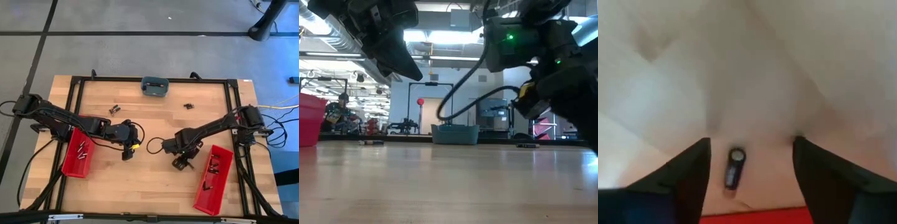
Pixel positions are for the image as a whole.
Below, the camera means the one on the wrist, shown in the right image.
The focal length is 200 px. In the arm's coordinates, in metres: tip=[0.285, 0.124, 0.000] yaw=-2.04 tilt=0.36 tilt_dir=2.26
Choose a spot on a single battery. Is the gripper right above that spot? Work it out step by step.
Single battery: at (735, 167)
Going straight down, the gripper lands at: (755, 144)
Error right in the image ≈ -0.010 m
Error up in the image ≈ -0.017 m
Image right, in the arm's axes = (cos(yaw), sin(yaw)) = (cos(-2.04), sin(-2.04)) = (-0.452, -0.892)
Image up, in the arm's axes = (-sin(yaw), cos(yaw)) = (0.892, -0.452)
Move = error right × image right + error up × image up = -0.010 × (-0.452, -0.892) + (-0.017) × (0.892, -0.452) = (-0.011, 0.017) m
New position = tip + move = (0.285, 0.124) + (-0.011, 0.017) = (0.274, 0.141) m
Length of the move = √((-0.011)² + 0.017²) = 0.02025 m
Lined up (within 0.02 m)? 0.02025 ≥ 0.02, so no
